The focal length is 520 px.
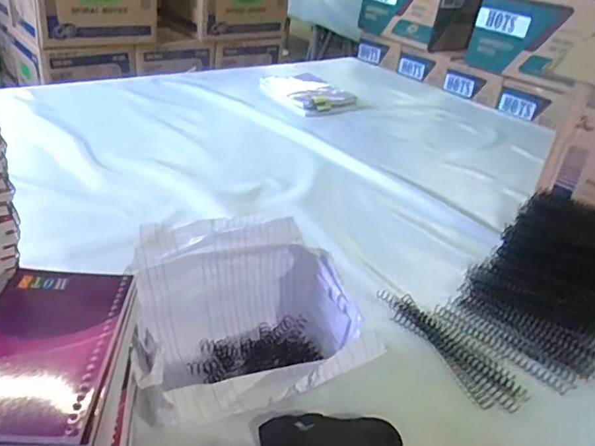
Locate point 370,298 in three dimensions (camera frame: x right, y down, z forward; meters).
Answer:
(0.088, 0.091, 0.631)

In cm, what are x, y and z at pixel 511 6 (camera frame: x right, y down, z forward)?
(70.5, -71.7, 176.4)

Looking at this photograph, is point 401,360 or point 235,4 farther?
point 235,4

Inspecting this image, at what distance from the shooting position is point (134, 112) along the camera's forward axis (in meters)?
1.05

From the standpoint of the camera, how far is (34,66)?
1603 mm

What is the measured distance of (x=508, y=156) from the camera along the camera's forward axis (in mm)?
1088

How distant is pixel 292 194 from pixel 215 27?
1.26 meters

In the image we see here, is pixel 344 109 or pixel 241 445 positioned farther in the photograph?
pixel 344 109

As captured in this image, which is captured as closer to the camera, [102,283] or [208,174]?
[102,283]

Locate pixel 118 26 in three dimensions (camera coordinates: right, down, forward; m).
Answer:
(-0.577, -0.635, 1.642)

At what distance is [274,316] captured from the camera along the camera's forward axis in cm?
56.5

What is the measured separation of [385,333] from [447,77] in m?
1.59

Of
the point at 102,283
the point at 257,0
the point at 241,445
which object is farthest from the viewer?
the point at 257,0

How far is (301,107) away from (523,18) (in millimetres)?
1005

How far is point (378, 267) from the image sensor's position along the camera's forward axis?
707 mm

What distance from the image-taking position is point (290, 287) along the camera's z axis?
56.1 cm

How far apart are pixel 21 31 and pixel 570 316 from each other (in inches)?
70.29

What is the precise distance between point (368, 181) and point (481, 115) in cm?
47.3

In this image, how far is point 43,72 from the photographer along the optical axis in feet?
5.14

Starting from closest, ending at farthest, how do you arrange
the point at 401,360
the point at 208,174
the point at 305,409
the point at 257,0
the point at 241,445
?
the point at 241,445 → the point at 305,409 → the point at 401,360 → the point at 208,174 → the point at 257,0

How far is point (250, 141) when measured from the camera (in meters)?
0.99

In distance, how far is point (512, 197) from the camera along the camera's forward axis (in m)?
0.91

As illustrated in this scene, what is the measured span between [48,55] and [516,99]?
153.6 centimetres
